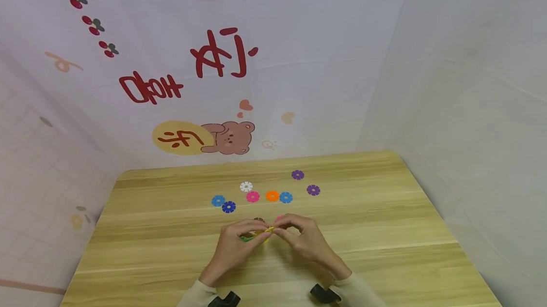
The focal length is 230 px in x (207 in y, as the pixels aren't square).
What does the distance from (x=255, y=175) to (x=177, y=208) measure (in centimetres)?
27.4

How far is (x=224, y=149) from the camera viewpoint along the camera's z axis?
2.424 feet

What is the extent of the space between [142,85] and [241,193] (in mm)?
437

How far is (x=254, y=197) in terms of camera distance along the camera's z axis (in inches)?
28.29

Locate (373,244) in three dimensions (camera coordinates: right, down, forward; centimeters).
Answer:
(27.0, 27.6, 63.2)

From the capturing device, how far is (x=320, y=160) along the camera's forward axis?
815 mm

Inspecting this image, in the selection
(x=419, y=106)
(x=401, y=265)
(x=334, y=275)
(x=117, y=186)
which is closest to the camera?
(x=334, y=275)

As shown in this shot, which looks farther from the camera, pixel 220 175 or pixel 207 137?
pixel 220 175

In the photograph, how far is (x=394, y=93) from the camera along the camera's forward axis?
24.98 inches

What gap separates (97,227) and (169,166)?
277 millimetres

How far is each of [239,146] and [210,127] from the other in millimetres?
135

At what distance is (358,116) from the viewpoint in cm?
70.3

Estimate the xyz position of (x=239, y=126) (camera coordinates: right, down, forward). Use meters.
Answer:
(-0.103, -0.091, 0.675)

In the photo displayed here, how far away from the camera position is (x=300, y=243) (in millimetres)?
489

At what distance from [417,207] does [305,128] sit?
16.76 inches

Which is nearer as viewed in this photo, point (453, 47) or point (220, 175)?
point (453, 47)

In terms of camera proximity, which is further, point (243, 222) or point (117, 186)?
point (117, 186)

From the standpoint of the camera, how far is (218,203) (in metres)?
0.704

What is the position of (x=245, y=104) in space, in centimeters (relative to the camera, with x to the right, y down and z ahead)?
(-7.7, -14.8, 60.4)

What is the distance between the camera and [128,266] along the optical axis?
0.571 metres

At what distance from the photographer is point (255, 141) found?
747mm

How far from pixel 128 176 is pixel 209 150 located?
1.035 feet

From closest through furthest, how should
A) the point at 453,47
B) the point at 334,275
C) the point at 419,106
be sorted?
the point at 334,275 < the point at 453,47 < the point at 419,106
